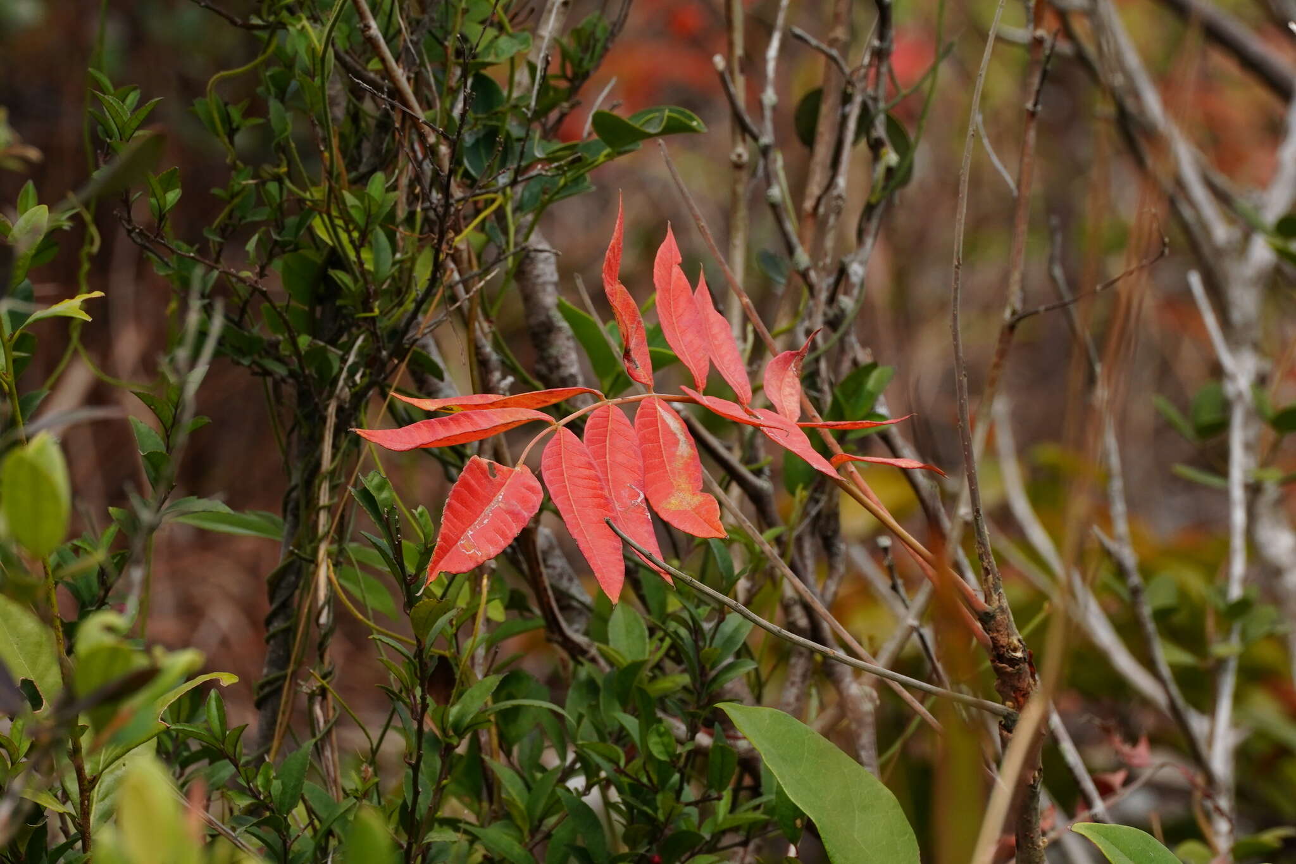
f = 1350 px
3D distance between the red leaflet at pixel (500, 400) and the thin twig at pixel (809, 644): 11.4 centimetres
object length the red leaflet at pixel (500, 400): 6.0 centimetres
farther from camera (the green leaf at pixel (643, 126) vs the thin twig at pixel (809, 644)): The green leaf
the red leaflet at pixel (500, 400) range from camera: 39.8 centimetres
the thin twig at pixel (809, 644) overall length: 12.4 centimetres
